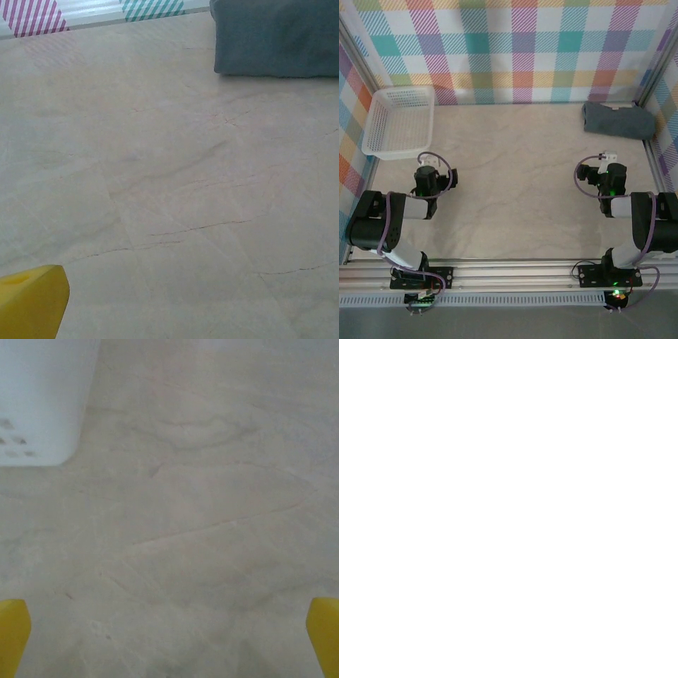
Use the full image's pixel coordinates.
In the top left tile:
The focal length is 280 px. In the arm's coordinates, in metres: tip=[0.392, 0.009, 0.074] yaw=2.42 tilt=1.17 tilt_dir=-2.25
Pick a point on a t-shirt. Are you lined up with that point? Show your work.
T-shirt: pixel (329, 38)
Going straight down, the gripper lands at: (222, 324)
Offset right in the picture ~ 0.099 m
Offset up in the picture ~ 0.196 m
Picture right, in the arm's axes = (cos(yaw), sin(yaw)) = (cos(2.42), sin(2.42)) = (-0.751, 0.661)
Picture up, in the arm's axes = (-sin(yaw), cos(yaw)) = (-0.661, -0.751)
Move = offset right * picture right + offset up * picture up = 0.099 * (-0.751, 0.661) + 0.196 * (-0.661, -0.751) = (-0.204, -0.082) m
Target = tip + move = (0.392, 0.009) + (-0.204, -0.082) = (0.188, -0.073) m
Length of the move = sqrt((-0.204)**2 + (-0.082)**2) = 0.220 m
Lined up (within 0.02 m)? 0.220 >= 0.02, so no
